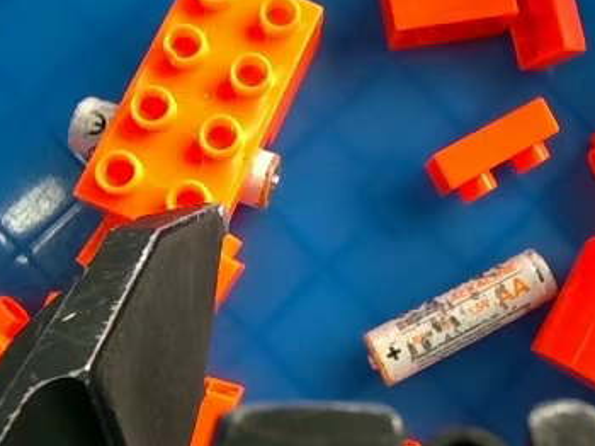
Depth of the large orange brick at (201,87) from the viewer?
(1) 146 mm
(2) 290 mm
(1)
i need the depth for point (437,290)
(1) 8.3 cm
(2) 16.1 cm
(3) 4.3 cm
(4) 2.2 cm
(2)
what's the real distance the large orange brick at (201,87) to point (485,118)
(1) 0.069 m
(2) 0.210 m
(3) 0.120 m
(1)
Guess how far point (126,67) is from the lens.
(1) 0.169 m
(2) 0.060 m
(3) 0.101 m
(1)
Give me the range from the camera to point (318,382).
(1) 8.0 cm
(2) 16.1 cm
(2)
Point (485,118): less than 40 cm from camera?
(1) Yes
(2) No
(1)
